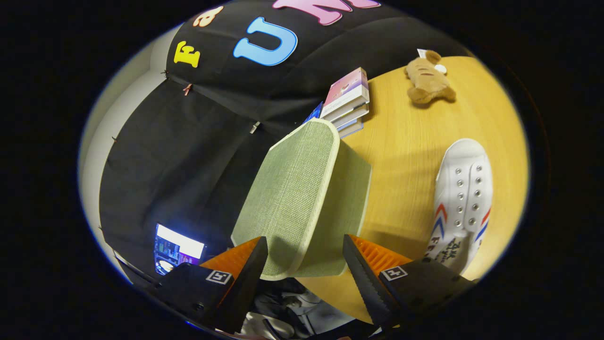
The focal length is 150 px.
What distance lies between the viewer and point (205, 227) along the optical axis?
84.0cm

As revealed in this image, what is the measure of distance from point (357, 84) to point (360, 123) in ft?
0.440

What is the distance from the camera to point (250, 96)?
2.912 ft

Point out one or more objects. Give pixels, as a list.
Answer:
- white shoe [463,198]
- green storage box [302,198]

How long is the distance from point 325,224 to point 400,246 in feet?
0.436

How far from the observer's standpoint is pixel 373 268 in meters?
0.079

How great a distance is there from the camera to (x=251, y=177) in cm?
103.1

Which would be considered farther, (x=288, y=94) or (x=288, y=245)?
(x=288, y=94)

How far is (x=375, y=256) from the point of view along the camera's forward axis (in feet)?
0.312

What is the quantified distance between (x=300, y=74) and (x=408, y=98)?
57.2 centimetres

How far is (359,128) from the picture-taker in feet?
1.365

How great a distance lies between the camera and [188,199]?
2.619 feet

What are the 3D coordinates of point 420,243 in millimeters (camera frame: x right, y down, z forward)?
(172, 116, 163)

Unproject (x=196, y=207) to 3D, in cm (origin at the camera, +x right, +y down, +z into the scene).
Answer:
(-73.0, 23.9, 82.3)

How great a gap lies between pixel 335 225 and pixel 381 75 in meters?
0.686

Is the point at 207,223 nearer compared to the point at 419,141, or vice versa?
the point at 419,141

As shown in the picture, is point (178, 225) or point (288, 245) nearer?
point (288, 245)

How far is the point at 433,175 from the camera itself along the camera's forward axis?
0.193m
